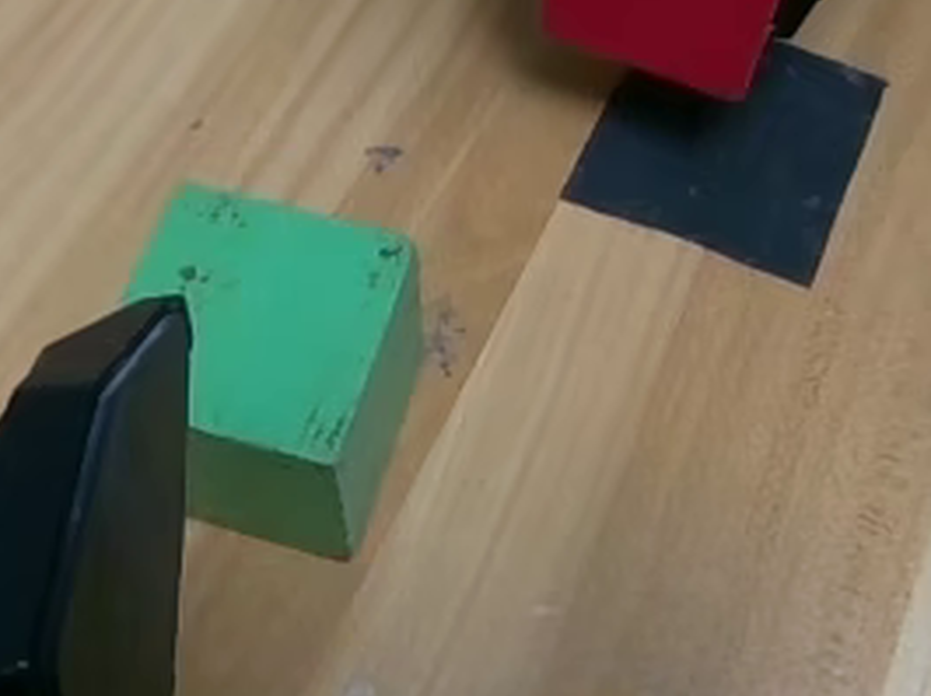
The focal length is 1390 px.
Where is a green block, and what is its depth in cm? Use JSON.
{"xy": [306, 299], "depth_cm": 20.9}
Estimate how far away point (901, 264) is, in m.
0.254
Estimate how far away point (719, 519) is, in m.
0.227
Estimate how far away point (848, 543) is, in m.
0.224
